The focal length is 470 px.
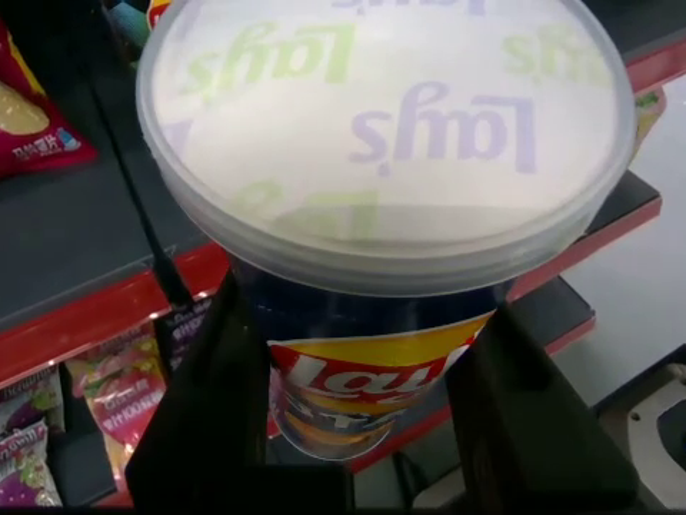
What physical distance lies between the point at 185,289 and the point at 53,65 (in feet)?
1.06

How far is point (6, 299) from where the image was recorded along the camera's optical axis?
32.5cm

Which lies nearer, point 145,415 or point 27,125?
point 27,125

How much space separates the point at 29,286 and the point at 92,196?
0.10 m

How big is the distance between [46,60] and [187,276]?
1.059 feet

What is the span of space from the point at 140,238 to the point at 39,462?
47.9 cm

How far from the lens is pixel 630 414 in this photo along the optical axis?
0.39 m

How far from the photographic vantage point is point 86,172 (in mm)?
410

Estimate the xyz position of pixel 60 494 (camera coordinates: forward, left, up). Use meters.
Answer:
(0.624, 0.397, -0.332)

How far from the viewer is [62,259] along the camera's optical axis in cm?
34.6

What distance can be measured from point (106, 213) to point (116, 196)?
0.066 ft

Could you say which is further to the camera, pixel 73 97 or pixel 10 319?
pixel 73 97

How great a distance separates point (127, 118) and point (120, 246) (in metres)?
0.17

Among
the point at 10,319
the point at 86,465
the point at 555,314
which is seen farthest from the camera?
the point at 555,314

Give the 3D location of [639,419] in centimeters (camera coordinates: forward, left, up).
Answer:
(38.7, -23.9, -13.1)

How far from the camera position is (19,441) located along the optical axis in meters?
0.63

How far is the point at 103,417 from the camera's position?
65.2 centimetres

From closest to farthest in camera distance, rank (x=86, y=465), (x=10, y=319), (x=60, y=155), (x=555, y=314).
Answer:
(x=10, y=319)
(x=60, y=155)
(x=86, y=465)
(x=555, y=314)

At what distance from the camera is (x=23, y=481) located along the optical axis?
60.6 cm

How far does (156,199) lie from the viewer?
1.257 ft

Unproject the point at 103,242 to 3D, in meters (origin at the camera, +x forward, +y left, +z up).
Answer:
(0.354, 0.187, 0.012)

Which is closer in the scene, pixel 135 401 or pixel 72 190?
pixel 72 190

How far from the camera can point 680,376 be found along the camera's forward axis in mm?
409
